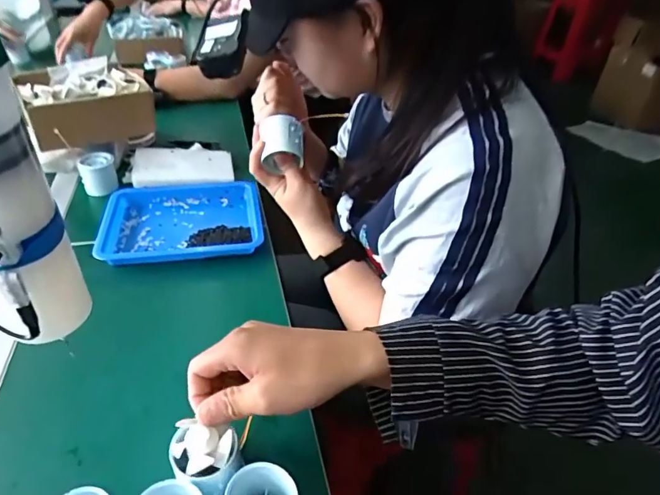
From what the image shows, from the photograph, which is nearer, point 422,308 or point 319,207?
point 422,308

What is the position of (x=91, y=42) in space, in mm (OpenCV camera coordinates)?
(-685, -589, 1266)

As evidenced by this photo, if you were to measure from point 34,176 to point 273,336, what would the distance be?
0.646 feet

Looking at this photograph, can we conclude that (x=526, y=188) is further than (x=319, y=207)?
No

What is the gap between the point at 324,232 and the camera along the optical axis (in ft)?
1.89

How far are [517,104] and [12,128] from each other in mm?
425

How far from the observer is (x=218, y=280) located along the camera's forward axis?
600 millimetres

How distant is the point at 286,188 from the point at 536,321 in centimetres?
30.5

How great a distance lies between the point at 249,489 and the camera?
35.9 centimetres

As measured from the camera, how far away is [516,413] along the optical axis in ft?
1.30

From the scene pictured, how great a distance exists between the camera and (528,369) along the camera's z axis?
1.249 ft

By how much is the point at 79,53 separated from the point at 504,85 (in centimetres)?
127.7

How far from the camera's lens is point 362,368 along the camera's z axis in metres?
0.34

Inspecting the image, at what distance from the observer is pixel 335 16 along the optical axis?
16.51 inches

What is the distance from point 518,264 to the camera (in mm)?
478

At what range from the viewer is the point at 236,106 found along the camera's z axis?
1078mm

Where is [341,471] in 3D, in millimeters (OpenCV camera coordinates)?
(22, 462, 954)

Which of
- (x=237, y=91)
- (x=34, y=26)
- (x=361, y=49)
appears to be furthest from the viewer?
(x=34, y=26)

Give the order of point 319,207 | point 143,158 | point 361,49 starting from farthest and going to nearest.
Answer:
point 143,158 > point 319,207 > point 361,49

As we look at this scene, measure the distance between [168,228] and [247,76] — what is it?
489mm

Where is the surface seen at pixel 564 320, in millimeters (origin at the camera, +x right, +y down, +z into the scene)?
(196, 62, 408)

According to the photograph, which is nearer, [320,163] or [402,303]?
[402,303]

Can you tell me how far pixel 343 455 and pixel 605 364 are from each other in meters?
0.69
